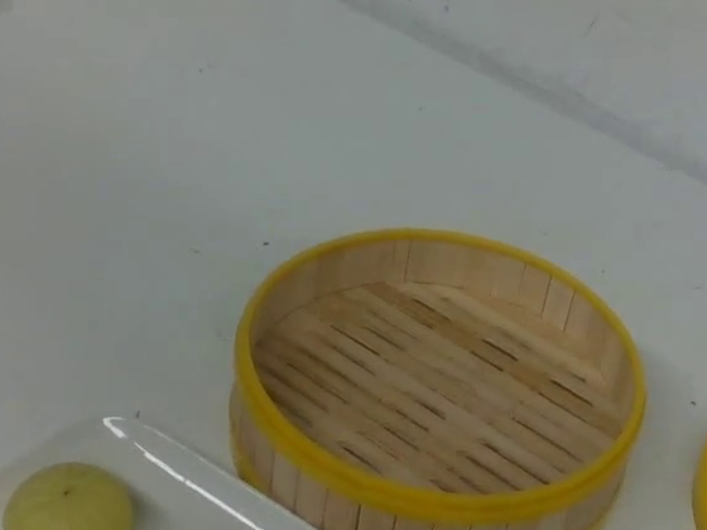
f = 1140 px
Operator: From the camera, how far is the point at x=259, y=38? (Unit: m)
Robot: It's roughly 1.024 m from the lens.
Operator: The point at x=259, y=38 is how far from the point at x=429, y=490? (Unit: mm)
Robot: Just about 594 mm.
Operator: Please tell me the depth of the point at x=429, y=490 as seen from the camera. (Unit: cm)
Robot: Close to 52.5 cm.
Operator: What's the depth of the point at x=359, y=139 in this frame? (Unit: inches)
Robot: The point at x=359, y=139 sits about 35.4 in away.
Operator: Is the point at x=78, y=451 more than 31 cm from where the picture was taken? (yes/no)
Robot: yes
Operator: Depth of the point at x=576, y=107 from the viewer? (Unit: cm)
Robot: Maybe 96.8 cm.
